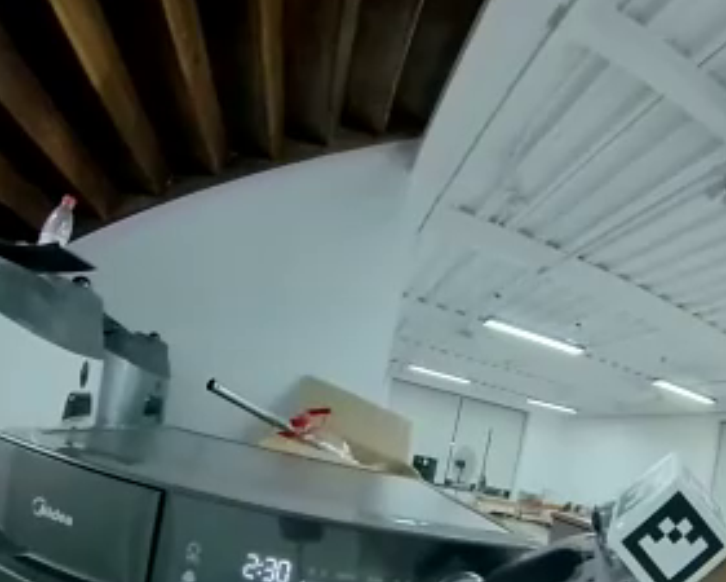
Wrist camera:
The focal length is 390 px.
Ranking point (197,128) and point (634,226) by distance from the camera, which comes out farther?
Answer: Point (634,226)
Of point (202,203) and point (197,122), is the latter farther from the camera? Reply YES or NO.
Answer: NO
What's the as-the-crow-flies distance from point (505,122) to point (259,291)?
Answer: Approx. 1.42 meters
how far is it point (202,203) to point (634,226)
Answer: Approx. 2.39 meters
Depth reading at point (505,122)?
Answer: Approx. 1.90 meters
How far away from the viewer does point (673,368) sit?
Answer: Approx. 3.48 meters
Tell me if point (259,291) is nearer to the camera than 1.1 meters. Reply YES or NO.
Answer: NO
